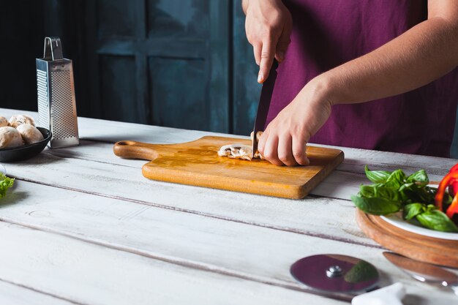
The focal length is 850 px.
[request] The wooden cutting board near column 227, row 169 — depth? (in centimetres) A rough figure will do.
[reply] 144
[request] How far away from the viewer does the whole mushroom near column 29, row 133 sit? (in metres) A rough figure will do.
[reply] 1.57
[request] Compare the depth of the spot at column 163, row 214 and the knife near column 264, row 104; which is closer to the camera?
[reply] spot at column 163, row 214
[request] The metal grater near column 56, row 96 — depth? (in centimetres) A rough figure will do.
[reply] 164
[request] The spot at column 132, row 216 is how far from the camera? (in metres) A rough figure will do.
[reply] 1.29
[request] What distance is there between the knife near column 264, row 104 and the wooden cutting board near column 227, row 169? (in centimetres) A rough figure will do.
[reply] 18
